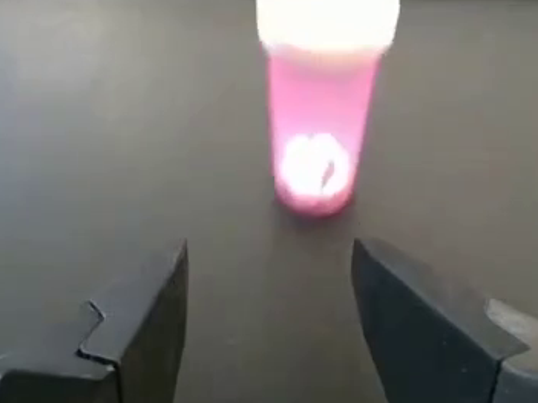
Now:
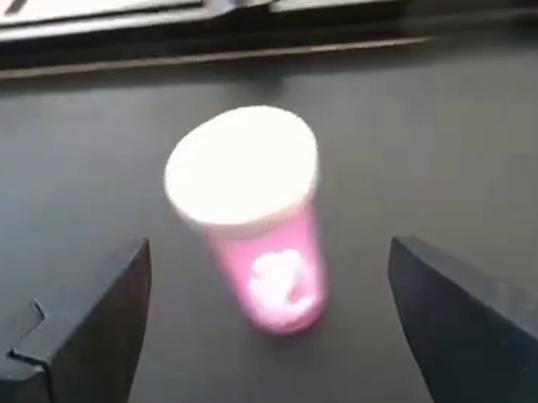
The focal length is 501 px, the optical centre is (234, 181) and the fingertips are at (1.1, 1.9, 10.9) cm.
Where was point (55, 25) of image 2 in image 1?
out of view
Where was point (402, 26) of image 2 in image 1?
out of view
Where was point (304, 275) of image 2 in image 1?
[336, 163]
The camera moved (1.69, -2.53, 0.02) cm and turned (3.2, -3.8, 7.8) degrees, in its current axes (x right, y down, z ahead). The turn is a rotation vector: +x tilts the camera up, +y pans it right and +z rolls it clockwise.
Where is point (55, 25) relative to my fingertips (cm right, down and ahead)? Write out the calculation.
Match in image 1: out of view, so can't triangulate
Depth by eye ~ 22.0 cm
Right of the camera = (x - centre x) * depth / focal length = (55 - 234) * 22.0 / 501 = -7.9 cm
Down from the camera = (y - centre y) * depth / focal length = (25 - 181) * 22.0 / 501 = -6.9 cm
From the fingertips = (right, down, depth) - fingertips = (-7.9, -6.9, 22.0) - (1.1, 1.9, 10.9) = (-9.0, -8.8, 11.1) cm
Would closing now pinch that exact spot? no
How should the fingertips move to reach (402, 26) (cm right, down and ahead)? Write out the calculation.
Match in image 1: out of view, so can't triangulate
Depth by eye ~ 18.5 cm
Right of the camera = (x - centre x) * depth / focal length = (402 - 234) * 18.5 / 501 = 6.2 cm
Down from the camera = (y - centre y) * depth / focal length = (26 - 181) * 18.5 / 501 = -5.7 cm
From the fingertips = (right, down, depth) - fingertips = (6.2, -5.7, 18.5) - (1.1, 1.9, 10.9) = (5.1, -7.6, 7.6) cm
Would closing now pinch that exact spot? no
